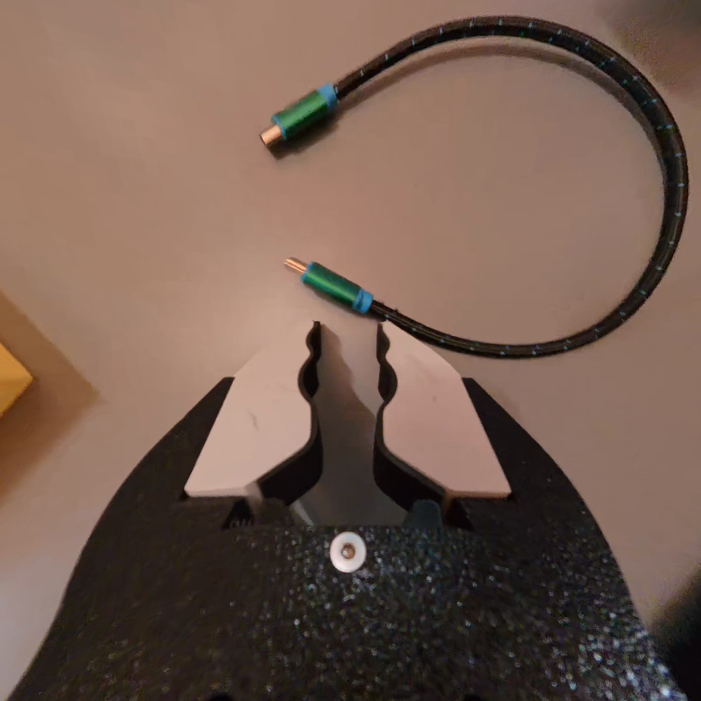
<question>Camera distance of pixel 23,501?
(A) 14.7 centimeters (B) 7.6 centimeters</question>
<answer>A</answer>
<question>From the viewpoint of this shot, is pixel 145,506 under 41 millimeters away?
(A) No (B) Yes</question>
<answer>A</answer>
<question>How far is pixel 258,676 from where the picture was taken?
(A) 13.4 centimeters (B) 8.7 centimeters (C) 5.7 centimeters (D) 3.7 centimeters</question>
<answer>D</answer>
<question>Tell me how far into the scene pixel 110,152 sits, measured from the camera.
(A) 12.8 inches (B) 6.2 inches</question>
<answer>B</answer>
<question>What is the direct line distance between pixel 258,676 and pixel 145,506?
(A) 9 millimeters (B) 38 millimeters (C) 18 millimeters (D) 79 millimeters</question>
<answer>B</answer>
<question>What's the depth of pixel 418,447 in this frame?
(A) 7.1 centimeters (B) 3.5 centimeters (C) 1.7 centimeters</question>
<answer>A</answer>
